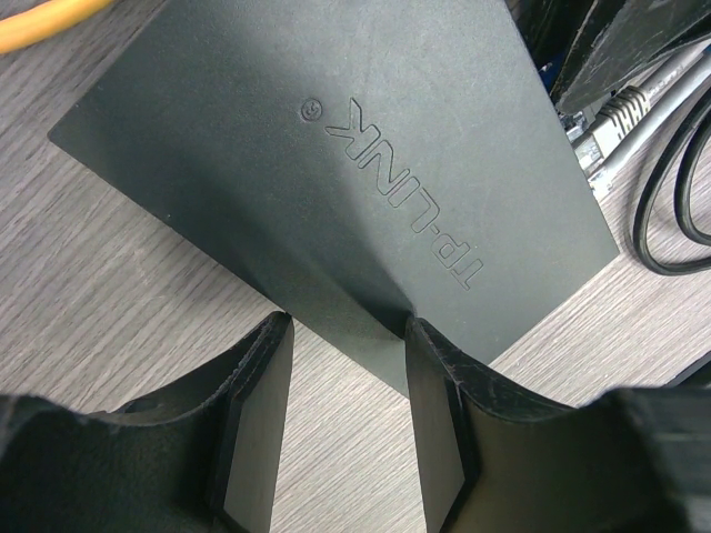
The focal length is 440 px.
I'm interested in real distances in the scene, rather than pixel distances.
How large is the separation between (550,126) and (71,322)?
0.163m

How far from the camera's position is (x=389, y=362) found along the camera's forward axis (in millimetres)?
157

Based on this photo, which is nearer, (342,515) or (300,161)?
(300,161)

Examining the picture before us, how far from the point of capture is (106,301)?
0.140 meters

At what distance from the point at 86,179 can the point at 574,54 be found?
13.9cm

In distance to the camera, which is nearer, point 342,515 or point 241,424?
point 241,424

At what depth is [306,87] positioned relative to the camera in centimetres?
10.4

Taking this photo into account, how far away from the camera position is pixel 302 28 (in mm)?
97

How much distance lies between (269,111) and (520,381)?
0.648 ft

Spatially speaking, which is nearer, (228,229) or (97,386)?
(228,229)

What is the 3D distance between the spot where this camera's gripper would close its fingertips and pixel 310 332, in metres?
0.030

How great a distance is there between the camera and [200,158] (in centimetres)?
10.4

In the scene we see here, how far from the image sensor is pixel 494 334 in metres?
0.169

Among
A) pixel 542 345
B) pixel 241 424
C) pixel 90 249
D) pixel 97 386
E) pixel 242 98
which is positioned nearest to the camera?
pixel 241 424

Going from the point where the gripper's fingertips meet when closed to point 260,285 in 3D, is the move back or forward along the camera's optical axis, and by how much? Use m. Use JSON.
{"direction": "back", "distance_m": 0.023}

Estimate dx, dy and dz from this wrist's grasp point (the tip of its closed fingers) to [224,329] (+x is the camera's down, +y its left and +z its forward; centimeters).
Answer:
(0.4, 4.5, 1.0)

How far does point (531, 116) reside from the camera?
0.419 ft

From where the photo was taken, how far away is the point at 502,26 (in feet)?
0.367

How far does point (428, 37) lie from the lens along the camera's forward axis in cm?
10.7

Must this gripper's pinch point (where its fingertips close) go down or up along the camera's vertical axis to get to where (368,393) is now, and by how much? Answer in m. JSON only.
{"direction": "down", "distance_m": 0.040}

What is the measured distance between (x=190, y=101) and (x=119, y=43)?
0.031m

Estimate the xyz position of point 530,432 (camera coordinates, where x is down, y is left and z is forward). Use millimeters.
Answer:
(17, -18, 46)

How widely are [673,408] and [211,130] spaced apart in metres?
0.100

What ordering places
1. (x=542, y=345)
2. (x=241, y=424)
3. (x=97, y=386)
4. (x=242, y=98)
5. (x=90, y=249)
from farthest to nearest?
(x=542, y=345) > (x=97, y=386) > (x=90, y=249) > (x=242, y=98) > (x=241, y=424)

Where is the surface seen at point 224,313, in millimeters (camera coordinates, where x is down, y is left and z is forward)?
(16, 47, 157)

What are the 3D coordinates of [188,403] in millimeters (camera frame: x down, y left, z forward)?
(23, 28, 73)

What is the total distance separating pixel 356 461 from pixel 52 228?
0.173m
